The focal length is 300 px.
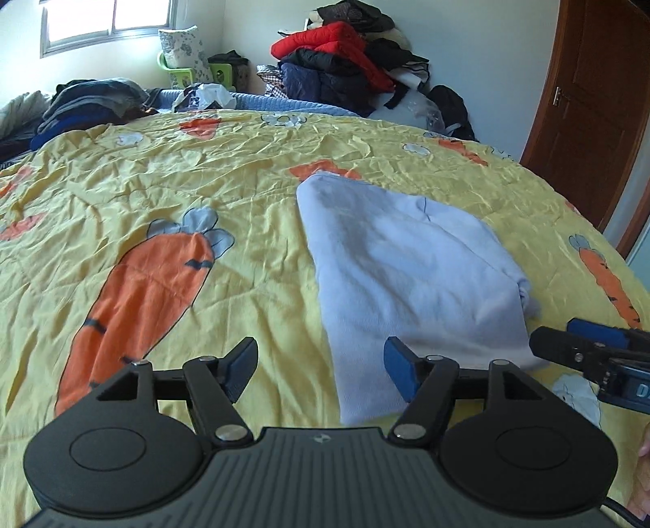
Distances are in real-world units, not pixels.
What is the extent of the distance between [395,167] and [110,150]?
19.63 inches

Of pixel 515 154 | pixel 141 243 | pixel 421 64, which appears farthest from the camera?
pixel 515 154

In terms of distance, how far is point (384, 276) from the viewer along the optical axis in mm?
217

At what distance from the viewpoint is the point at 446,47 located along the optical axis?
1.487m

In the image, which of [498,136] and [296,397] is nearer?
[296,397]

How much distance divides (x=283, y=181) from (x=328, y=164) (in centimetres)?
9.9

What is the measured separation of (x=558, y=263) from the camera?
320 mm

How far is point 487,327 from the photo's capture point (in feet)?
0.622

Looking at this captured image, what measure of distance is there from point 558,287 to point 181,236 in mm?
418

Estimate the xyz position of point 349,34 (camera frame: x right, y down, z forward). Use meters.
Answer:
(0.146, -1.199, 1.201)

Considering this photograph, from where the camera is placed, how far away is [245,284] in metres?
0.227

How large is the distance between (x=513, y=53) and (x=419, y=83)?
2.580ft

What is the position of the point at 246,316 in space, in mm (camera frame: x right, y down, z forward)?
(-51, 33, 205)

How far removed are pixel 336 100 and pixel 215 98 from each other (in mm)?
843

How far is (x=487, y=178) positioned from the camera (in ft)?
1.677

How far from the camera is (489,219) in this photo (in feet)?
1.221

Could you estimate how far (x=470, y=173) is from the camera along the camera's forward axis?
0.513 meters

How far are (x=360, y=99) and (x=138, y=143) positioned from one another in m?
1.276

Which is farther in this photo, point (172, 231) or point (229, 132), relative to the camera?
point (229, 132)

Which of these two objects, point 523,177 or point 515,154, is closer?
point 523,177

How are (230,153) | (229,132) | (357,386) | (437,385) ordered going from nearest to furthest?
(437,385), (357,386), (230,153), (229,132)

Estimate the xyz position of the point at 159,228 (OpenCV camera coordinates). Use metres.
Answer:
(-0.157, -0.040, 0.265)

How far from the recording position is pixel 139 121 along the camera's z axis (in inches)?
22.12
